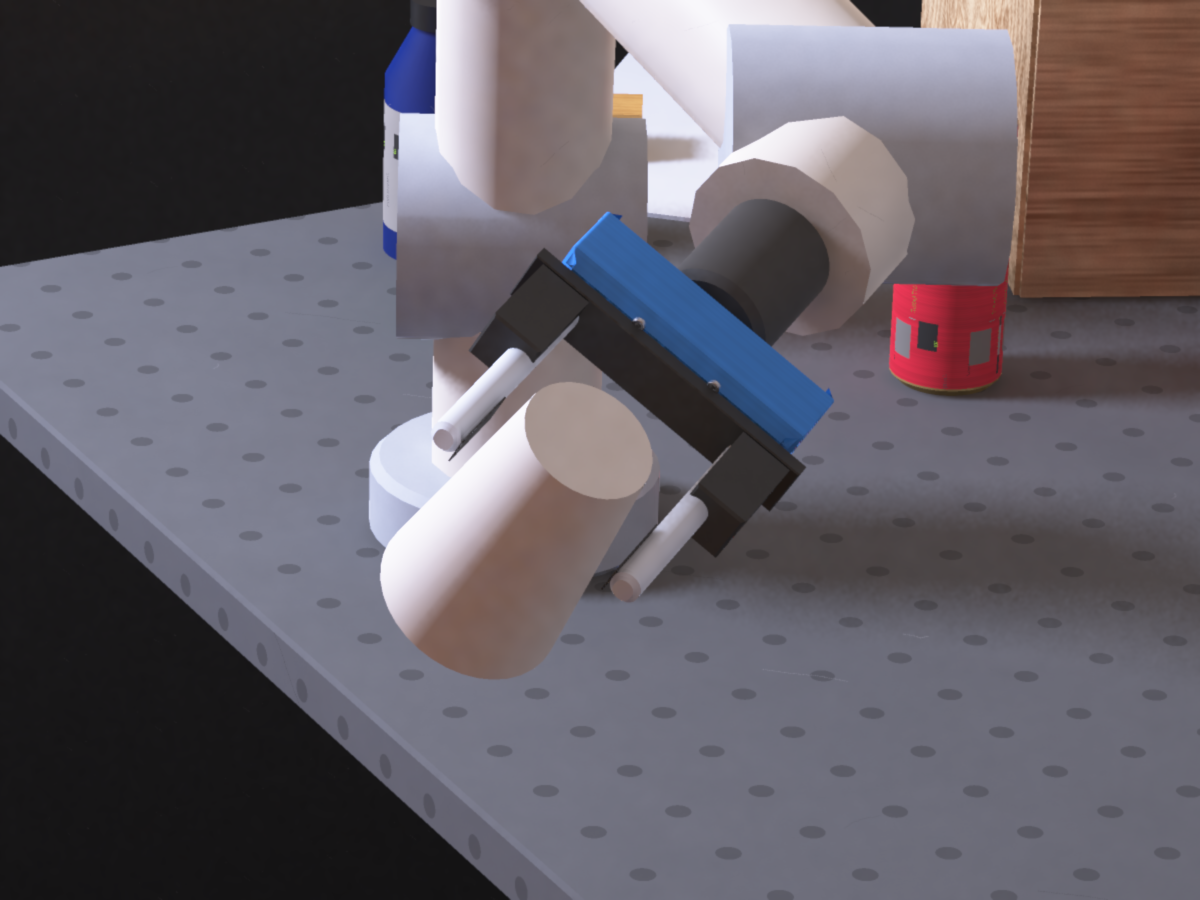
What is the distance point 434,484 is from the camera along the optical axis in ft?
6.653

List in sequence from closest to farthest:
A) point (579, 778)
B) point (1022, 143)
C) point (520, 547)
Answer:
1. point (520, 547)
2. point (579, 778)
3. point (1022, 143)

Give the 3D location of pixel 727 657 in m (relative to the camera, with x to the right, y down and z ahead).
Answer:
(0.053, 0.086, 1.962)

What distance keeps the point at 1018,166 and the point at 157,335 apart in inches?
16.86

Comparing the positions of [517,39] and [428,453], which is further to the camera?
[428,453]

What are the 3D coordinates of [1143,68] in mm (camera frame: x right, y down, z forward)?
(263, -184, 2292)

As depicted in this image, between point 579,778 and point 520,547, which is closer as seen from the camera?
point 520,547

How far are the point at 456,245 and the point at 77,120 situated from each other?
79.4cm

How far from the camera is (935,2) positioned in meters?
2.546

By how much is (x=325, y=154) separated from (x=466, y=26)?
2.923 feet

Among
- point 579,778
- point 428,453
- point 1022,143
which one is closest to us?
point 579,778

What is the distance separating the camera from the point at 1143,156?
2.311 m

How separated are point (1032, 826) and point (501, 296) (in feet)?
1.081

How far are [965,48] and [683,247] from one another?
65.2cm

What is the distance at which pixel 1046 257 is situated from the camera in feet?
7.635

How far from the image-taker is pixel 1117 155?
2309 millimetres

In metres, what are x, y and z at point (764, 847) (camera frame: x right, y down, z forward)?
(0.063, 0.152, 1.812)

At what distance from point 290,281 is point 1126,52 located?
0.423 m

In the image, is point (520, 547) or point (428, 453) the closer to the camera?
point (520, 547)

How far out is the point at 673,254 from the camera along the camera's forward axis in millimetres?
2381

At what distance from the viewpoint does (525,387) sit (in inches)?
78.97

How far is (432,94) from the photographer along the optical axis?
7.607ft

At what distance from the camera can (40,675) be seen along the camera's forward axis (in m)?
2.845
